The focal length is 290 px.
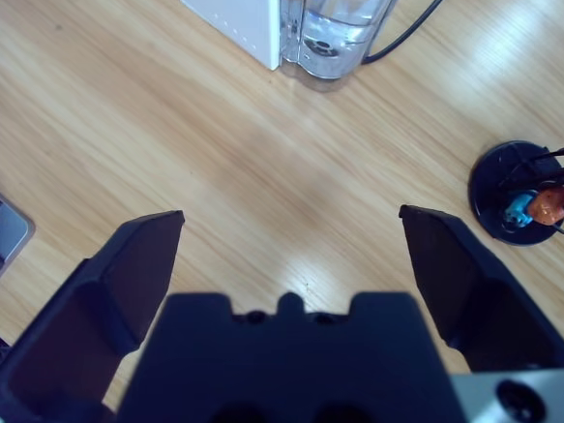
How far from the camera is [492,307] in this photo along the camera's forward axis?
0.070m

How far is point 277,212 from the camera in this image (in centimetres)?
29.3

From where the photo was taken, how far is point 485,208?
0.945 ft

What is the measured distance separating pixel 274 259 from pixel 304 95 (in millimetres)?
174

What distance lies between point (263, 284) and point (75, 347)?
225mm

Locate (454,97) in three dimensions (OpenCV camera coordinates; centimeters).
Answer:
(18.5, -12.3, 30.8)

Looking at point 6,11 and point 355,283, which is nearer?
point 355,283

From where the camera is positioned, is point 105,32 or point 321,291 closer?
point 321,291

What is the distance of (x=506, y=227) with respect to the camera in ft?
0.897

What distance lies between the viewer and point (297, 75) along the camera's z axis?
299mm

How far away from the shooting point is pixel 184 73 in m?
0.306

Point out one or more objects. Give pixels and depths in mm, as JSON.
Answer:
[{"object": "capsule stand", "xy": [519, 199], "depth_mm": 259}]

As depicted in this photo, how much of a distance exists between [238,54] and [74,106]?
174mm

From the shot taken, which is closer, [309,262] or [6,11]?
[309,262]

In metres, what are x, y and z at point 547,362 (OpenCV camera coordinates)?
(0.053, 0.030, 0.053)

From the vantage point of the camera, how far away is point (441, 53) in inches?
12.28

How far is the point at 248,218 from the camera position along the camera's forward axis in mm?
292

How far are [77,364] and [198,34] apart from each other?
1.083 feet
